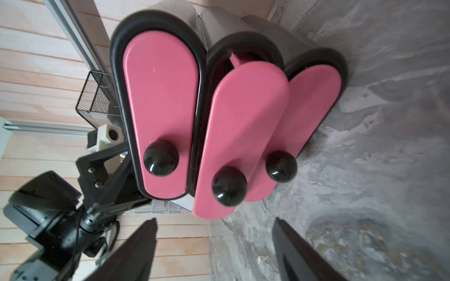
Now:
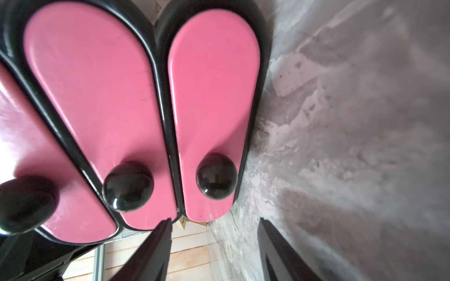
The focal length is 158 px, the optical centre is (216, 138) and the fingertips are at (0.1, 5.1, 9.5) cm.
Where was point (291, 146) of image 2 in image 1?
[348, 144]
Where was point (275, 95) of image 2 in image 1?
[339, 110]
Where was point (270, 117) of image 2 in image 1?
[331, 124]
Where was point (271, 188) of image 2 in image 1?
[321, 173]
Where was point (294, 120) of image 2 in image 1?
[354, 128]
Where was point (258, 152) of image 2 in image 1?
[311, 148]
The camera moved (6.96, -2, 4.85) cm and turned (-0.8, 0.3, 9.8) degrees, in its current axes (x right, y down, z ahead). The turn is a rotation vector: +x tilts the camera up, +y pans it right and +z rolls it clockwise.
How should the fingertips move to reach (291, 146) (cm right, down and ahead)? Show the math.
Same point in image 1: (348, 144)
Lens distortion: small
Corrected for the turn = (348, 144) rotated by (0.8, -0.3, -9.8) degrees = (346, 119)
Parallax in x = 346 - 291 = 55 px
Pixels from centre = 346 - 216 = 130 px
Depth = (focal length * move right - pixels from centre * move ahead) / parallax = (158 * 6.96 - 130 * 4.85) / 55 = (1099.68 - 630.5) / 55 = 469.18 / 55 = 8.5 cm
Right of the camera = (x - centre x) * depth / focal length = (291 - 216) * 8.5 / 158 = 4.0 cm
Down from the camera = (y - centre y) * depth / focal length = (146 - 138) * 8.5 / 158 = 0.4 cm
From the fingertips = (right, down, depth) - fingertips = (4.0, 0.4, 8.5) - (0.1, 5.1, 9.5) = (3.9, -4.7, -1.0) cm
If I closed now, would that point be between the fingertips? no
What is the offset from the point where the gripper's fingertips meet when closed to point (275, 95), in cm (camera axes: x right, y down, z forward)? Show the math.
Same point in image 1: (339, 110)
Lens distortion: small
Corrected for the turn = (339, 110) rotated by (0.8, -0.3, -9.8) degrees = (331, 87)
Parallax in x = 331 - 275 = 56 px
Pixels from centre = 331 - 216 = 115 px
Depth = (focal length * move right - pixels from centre * move ahead) / parallax = (158 * 6.96 - 115 * 4.85) / 56 = (1099.68 - 557.75) / 56 = 541.93 / 56 = 9.7 cm
Right of the camera ≈ 3.7 cm
Down from the camera ≈ -2.5 cm
From the fingertips = (right, down, depth) - fingertips = (3.7, -2.5, 9.7) - (0.1, 5.1, 9.5) = (3.6, -7.6, 0.2) cm
If I closed now, would that point be between the fingertips? no
